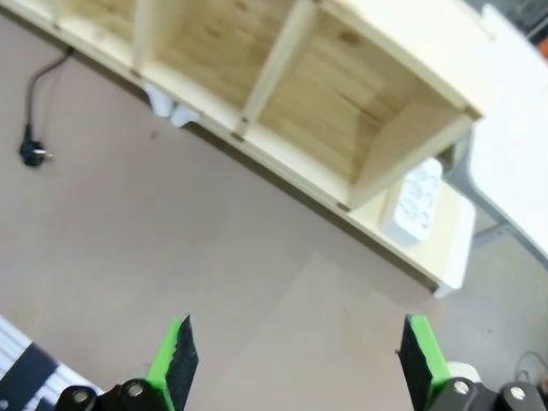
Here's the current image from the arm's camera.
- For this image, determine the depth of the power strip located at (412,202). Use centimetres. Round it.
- Somewhere near 59 cm.
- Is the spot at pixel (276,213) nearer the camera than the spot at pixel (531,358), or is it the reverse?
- The spot at pixel (276,213), I think.
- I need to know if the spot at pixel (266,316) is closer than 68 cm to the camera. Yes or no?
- yes
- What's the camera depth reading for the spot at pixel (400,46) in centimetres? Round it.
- Depth: 33 cm.
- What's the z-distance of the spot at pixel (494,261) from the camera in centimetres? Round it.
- Roughly 205 cm.
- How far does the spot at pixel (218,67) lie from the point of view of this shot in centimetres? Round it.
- Maybe 58 cm.
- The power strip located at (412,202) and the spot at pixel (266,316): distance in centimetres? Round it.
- That's roughly 29 cm.
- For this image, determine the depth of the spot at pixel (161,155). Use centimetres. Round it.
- Maybe 57 cm.
